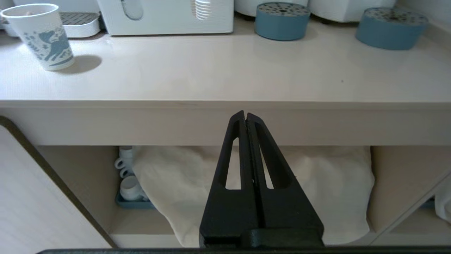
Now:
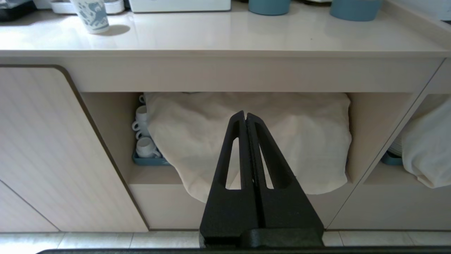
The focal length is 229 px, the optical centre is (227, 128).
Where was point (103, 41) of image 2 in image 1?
[62, 83]
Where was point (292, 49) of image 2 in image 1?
[318, 98]
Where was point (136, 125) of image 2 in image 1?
[119, 163]
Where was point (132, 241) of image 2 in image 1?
out of view
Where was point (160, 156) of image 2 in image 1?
[147, 199]
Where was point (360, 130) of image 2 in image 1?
[386, 172]
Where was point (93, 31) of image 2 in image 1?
[50, 67]
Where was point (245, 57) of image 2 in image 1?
[254, 107]
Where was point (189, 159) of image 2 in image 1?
[182, 205]
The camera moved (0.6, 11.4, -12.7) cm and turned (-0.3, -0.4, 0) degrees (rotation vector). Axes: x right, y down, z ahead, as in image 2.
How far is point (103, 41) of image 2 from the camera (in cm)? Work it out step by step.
In image 1: (62, 83)
Lens distortion: small
Corrected for the turn = (62, 83) rotated by (0.3, 0.4, 0) degrees = (64, 82)
Shift in y = 82 - 41 = 41 px
Pixels from centre = 82 - 128 = -46 px
Depth = (focal length * move down - pixels from centre * move ahead) / shift = (229 * 11.4 - (-46) * (-12.7)) / 41 = (2610.6 - 584.2) / 41 = 2026.4 / 41 = 49.4 cm
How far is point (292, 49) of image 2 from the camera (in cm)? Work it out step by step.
In image 1: (318, 98)
Lens distortion: small
Corrected for the turn = (318, 98) rotated by (0.3, 0.4, 0) degrees = (320, 97)
Shift in y = 97 - 49 = 48 px
Pixels from centre = 97 - 128 = -31 px
Depth = (focal length * move down - pixels from centre * move ahead) / shift = (229 * 11.4 - (-31) * (-12.7)) / 48 = (2610.6 - 393.7) / 48 = 2216.9 / 48 = 46.2 cm
